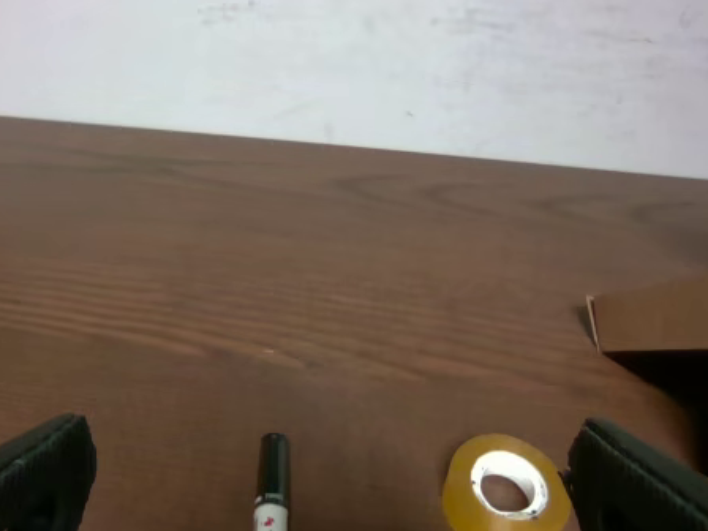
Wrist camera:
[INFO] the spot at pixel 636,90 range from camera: 54.1 cm
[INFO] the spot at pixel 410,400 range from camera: 30.3 cm
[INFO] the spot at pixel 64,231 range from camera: 41.8 cm
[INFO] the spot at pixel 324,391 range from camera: 30.3 cm
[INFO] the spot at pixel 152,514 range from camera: 23.4 cm
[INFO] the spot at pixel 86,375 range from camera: 29.6 cm
